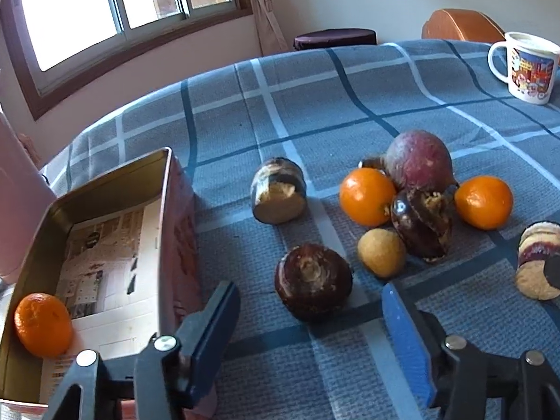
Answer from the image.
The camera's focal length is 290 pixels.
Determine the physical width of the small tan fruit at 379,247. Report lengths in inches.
~1.1 in
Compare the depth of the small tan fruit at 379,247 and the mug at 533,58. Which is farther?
the mug
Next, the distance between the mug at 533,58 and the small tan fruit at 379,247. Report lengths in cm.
~38.8 cm
